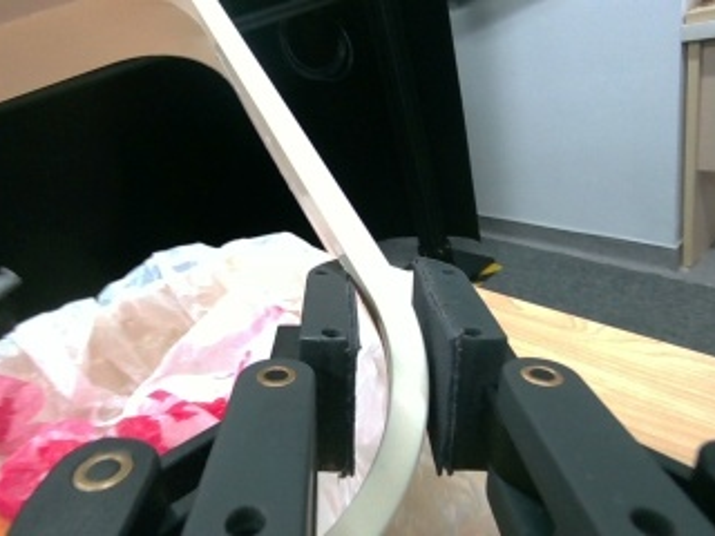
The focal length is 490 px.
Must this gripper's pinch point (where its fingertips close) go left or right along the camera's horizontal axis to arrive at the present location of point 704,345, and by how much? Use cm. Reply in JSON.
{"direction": "right", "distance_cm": 85.1}

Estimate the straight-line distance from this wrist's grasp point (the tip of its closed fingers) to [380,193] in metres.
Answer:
1.708

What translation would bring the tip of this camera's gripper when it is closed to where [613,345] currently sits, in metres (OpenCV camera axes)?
(0.267, 0.074, 0.411)

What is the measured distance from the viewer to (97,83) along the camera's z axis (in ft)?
3.712

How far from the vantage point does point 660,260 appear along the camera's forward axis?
1.513 m

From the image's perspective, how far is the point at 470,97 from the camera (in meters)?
1.732

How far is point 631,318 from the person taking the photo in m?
1.363

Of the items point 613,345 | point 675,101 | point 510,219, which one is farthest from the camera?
point 510,219

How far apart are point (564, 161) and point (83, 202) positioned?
1.425 meters

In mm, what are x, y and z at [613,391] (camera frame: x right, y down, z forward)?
(246, 120, 473)

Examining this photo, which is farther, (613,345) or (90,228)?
(90,228)

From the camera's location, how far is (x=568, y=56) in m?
1.407

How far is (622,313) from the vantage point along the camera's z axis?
1391mm

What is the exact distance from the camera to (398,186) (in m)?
1.735

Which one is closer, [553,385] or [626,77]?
[553,385]

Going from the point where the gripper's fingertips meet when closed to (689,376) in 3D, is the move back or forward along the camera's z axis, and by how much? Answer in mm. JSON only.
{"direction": "forward", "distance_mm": 353}

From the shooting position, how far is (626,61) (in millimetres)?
1306

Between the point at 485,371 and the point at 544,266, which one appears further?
the point at 544,266

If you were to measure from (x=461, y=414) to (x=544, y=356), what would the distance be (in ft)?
1.632

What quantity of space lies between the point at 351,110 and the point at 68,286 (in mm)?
1009

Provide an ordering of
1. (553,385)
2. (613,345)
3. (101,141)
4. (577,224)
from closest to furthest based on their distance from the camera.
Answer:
(553,385)
(613,345)
(101,141)
(577,224)

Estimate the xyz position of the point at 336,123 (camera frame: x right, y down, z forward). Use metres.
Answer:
(-0.071, -0.475, 1.597)

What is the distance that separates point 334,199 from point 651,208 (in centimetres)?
161.0

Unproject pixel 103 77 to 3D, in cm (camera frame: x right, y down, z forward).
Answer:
(-61.1, -46.0, 113.9)

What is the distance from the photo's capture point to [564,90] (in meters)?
1.469

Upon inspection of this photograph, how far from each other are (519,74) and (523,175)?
0.348 metres

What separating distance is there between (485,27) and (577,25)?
0.975 feet
